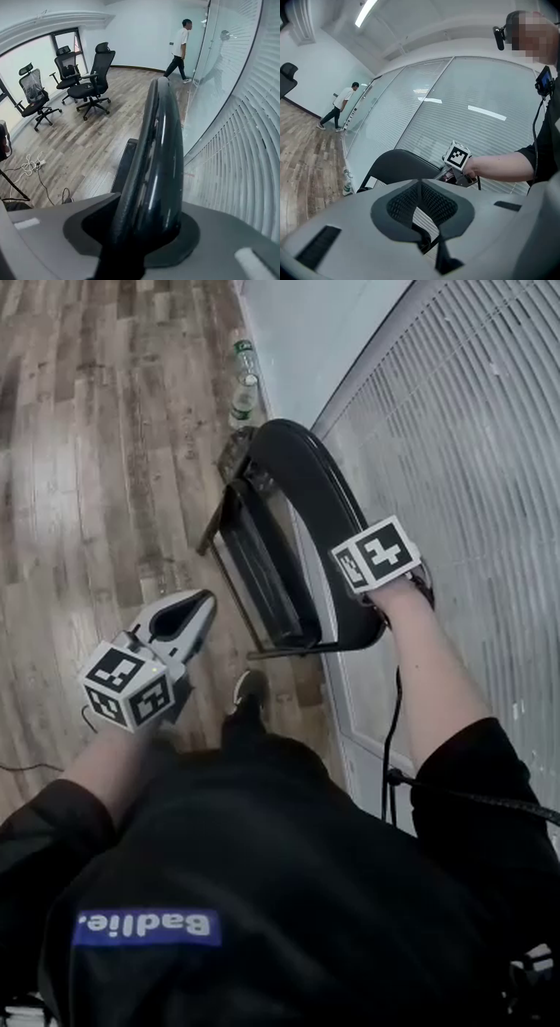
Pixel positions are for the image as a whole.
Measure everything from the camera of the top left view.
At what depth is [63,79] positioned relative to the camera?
5.736 feet

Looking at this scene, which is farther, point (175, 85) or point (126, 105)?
point (175, 85)

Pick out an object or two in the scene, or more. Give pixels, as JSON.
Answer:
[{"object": "black backrest", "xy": [155, 144]}]

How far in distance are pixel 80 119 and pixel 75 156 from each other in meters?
0.810

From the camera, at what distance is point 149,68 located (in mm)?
3342

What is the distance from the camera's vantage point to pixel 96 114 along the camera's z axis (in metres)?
1.675

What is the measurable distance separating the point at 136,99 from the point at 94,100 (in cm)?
85.1

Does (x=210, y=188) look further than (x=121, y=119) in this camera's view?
No

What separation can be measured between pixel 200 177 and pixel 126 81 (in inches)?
117.99

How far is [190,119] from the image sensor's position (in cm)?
117.6

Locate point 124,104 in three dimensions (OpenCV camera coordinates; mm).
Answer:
(-298, -701, 1858)

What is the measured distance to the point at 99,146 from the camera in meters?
1.240

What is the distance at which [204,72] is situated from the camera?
3.392 ft

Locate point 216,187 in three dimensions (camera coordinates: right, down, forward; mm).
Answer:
(285, 168, 279)

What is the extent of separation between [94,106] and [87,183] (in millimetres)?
1526

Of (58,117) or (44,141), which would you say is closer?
(44,141)

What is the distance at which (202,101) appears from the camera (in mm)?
835

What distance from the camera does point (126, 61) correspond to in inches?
135.48
